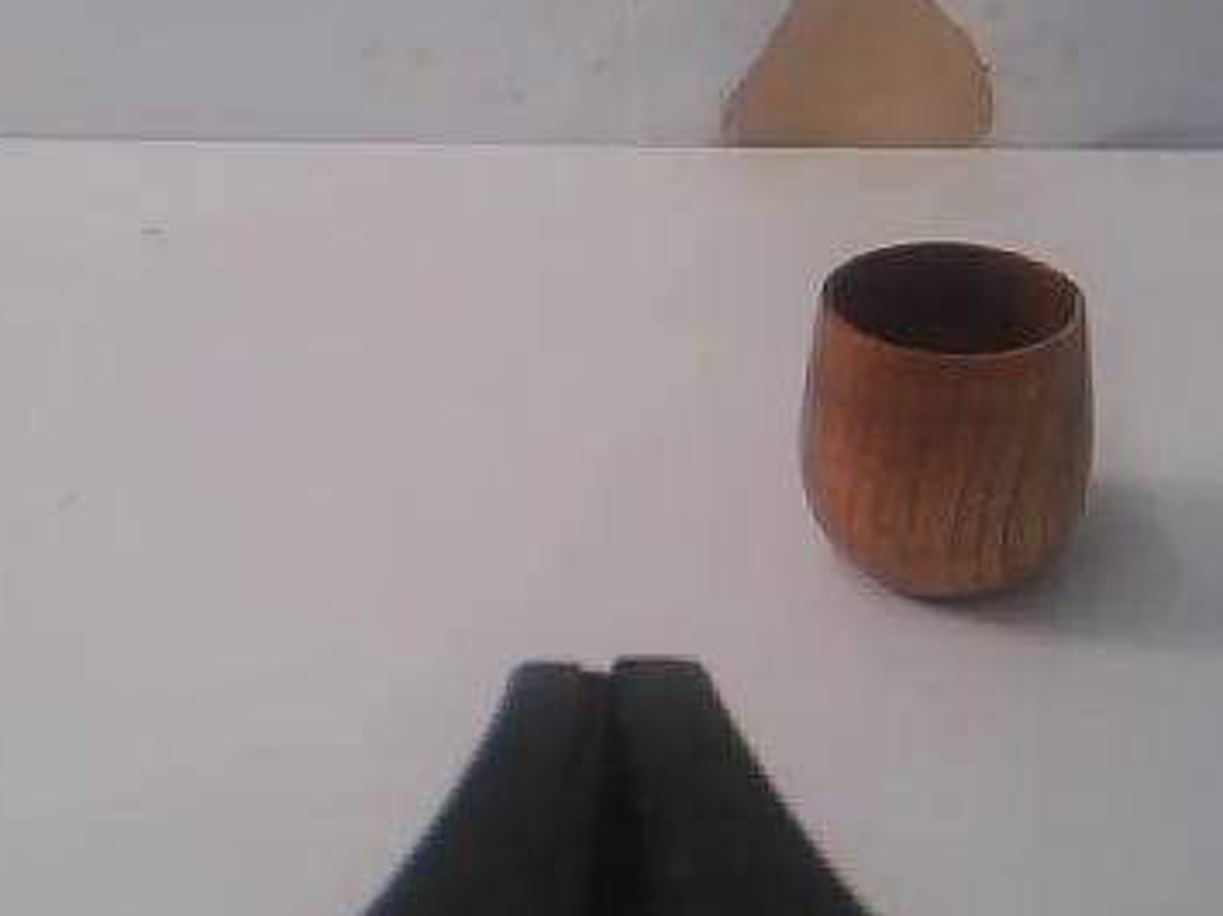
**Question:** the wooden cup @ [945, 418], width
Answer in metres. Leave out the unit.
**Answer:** 0.073

